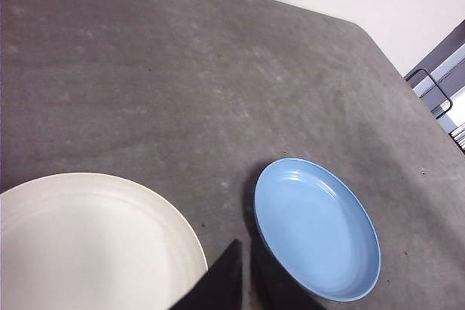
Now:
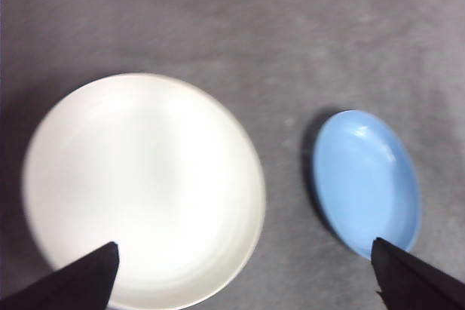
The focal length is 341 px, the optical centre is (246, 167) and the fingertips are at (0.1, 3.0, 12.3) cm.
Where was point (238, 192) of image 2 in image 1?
[181, 268]
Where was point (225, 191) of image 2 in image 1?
[167, 271]
